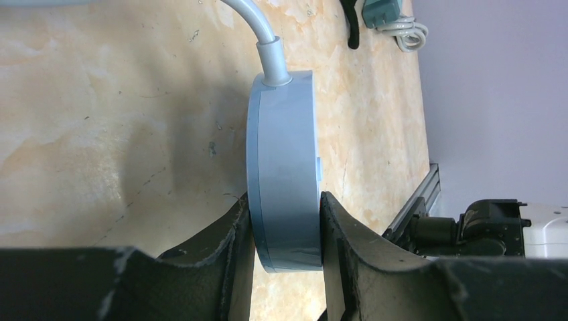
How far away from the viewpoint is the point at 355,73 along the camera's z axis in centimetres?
34.1

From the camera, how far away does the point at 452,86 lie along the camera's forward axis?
665 millimetres

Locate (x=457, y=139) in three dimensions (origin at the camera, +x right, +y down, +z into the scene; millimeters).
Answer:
(403, -51, 687)

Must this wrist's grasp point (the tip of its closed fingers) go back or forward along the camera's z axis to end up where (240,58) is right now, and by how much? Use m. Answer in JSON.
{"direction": "forward", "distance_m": 0.039}

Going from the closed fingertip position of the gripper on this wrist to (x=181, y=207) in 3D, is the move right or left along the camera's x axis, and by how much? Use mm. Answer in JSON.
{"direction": "left", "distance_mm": 55}

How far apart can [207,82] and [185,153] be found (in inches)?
1.74

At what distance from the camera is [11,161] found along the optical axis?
3.85 inches

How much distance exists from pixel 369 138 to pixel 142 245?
0.969 ft

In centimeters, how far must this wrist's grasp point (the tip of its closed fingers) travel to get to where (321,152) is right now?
12.4

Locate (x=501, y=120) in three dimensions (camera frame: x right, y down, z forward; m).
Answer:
(0.467, -0.089, 0.629)

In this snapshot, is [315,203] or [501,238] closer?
[315,203]

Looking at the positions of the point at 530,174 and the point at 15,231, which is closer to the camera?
the point at 15,231

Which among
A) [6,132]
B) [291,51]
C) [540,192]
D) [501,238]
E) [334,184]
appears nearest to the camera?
[6,132]

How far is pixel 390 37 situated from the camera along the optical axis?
1.532 feet

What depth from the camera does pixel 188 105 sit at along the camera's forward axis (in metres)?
0.155

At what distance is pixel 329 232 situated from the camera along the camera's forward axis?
10.6 cm

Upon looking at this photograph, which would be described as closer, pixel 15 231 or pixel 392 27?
pixel 15 231

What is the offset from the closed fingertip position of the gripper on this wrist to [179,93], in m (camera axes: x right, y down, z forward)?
(-0.057, -0.054, 0.002)

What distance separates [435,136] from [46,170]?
0.759 meters

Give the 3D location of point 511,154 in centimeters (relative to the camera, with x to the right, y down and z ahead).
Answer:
(49.3, -1.4, 63.4)

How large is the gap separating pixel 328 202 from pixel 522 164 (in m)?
0.706

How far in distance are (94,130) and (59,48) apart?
0.033 m

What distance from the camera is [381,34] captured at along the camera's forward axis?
1.395ft

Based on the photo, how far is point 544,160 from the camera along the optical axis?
1.979 feet

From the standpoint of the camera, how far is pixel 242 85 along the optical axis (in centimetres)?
18.9

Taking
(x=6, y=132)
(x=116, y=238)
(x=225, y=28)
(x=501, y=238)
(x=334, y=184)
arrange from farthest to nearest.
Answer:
(x=501, y=238) > (x=334, y=184) > (x=225, y=28) > (x=116, y=238) > (x=6, y=132)

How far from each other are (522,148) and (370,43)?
0.480 metres
